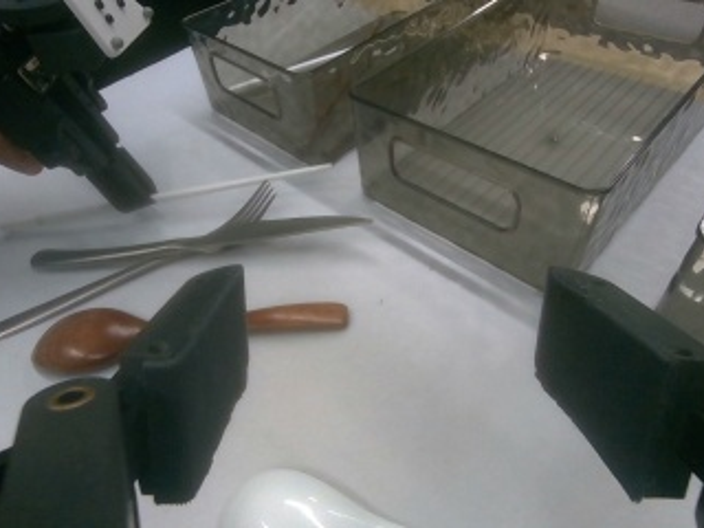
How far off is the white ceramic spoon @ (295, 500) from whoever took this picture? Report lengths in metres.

Around 0.200 metres

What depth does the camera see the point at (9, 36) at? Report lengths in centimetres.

Around 23.0 centimetres

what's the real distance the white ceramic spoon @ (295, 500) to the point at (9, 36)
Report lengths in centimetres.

Around 25.6 centimetres

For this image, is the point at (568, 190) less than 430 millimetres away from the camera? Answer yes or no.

Yes

